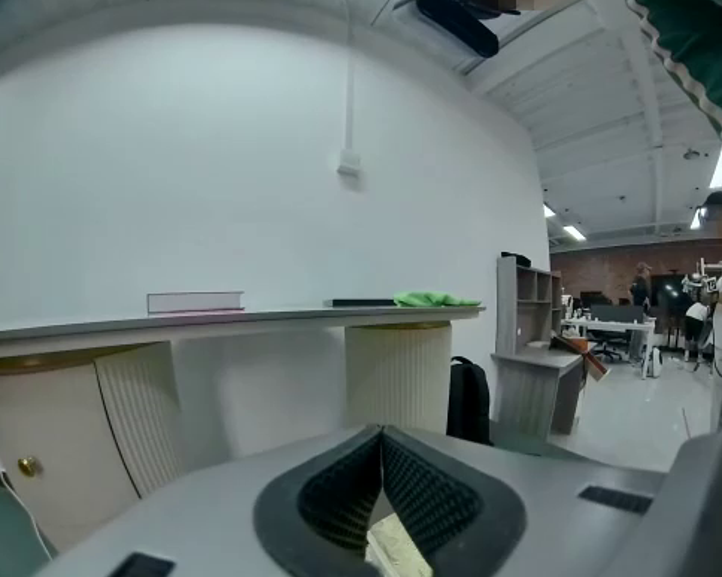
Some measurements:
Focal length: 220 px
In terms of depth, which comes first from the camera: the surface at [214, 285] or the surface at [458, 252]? The surface at [214, 285].
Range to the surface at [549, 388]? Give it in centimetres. 89.6 cm.
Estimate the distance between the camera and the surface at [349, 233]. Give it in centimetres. 85.1 cm.
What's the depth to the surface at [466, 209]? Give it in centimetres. 113.9 cm.
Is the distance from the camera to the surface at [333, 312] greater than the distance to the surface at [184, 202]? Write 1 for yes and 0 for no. 0
